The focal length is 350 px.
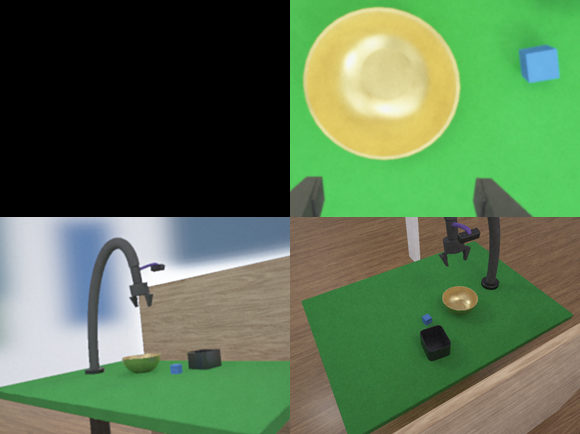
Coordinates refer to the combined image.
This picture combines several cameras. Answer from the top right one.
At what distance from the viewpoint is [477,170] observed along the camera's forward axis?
0.46 metres

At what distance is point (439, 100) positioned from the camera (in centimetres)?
40.1

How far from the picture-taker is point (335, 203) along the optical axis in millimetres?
476

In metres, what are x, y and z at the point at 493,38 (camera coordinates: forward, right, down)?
(0.409, 0.067, -0.081)

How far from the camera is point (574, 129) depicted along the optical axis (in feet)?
1.46

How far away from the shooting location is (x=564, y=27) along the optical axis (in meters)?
0.41

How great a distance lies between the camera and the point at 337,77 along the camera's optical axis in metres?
0.40

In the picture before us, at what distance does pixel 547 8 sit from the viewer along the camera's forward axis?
0.40 metres

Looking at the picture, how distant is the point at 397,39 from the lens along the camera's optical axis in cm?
40.0

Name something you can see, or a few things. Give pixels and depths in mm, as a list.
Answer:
- bowl (382, 83): 420 mm
- cube (539, 63): 387 mm
